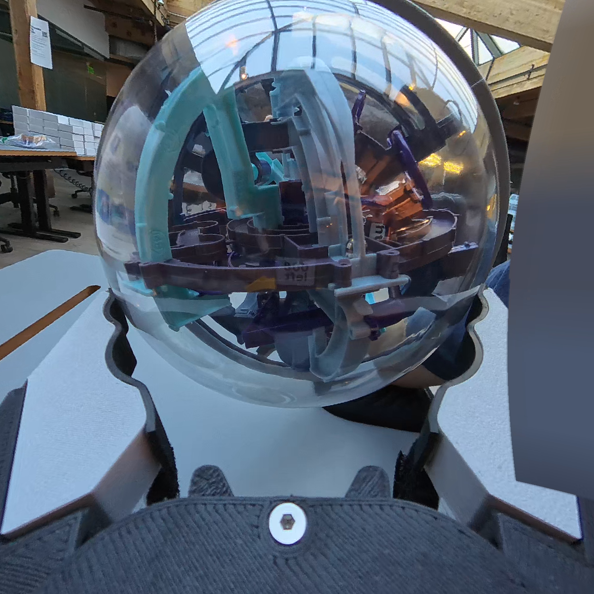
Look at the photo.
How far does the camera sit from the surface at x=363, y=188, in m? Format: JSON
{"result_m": 0.092}
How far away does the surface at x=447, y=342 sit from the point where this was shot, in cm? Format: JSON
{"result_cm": 35.1}
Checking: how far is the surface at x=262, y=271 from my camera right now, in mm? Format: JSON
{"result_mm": 91}
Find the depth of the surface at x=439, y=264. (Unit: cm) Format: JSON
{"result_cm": 10.0}
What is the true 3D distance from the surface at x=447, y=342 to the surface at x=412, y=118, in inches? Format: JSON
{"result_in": 12.1}
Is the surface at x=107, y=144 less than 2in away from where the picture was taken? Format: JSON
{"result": false}
